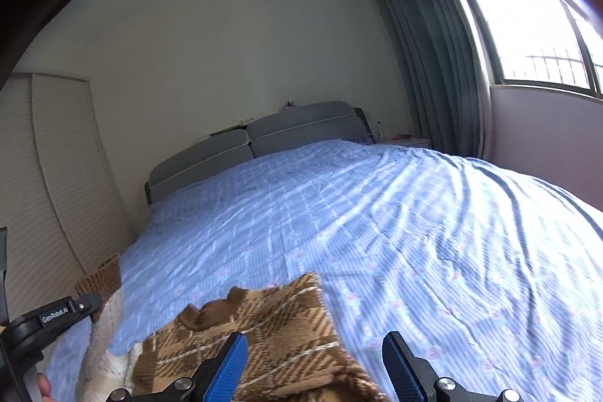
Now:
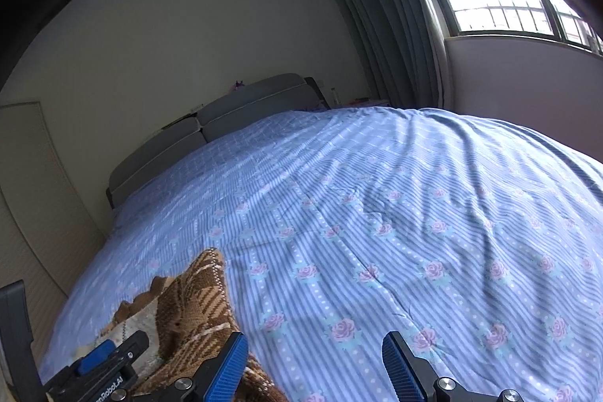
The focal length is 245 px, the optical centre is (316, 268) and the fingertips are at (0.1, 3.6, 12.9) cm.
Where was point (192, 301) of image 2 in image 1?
[300, 318]
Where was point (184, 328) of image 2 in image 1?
[289, 342]
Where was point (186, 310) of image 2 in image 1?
[291, 326]
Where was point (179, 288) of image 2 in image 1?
[276, 303]
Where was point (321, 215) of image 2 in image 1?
[402, 256]
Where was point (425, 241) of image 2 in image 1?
[488, 290]
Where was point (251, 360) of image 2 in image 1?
[363, 374]
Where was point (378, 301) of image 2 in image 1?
[458, 333]
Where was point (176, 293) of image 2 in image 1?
[271, 308]
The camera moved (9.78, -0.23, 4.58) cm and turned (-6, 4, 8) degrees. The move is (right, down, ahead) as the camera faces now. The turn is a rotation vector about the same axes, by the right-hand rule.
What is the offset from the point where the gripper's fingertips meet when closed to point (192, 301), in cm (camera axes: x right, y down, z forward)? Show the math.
In image 1: (300, 318)
Lens distortion: too large to triangulate
Depth ≈ 23.5 cm
Right of the camera ≈ -13.2 cm
Down from the camera ≈ 3.5 cm
From the fingertips = (right, down, depth) - fingertips = (-13.2, 3.5, 23.5) - (0.1, 3.6, 12.9) = (-13.3, -0.1, 10.6) cm
Between the fingers? no
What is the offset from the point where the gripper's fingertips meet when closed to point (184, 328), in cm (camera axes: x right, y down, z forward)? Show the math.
In image 1: (289, 342)
Lens distortion: too large to triangulate
Depth ≈ 22.0 cm
Right of the camera ≈ -13.6 cm
Down from the camera ≈ 6.2 cm
From the fingertips = (right, down, depth) - fingertips = (-13.6, 6.2, 22.0) - (0.1, 3.6, 12.9) = (-13.7, 2.6, 9.1) cm
Between the fingers? no
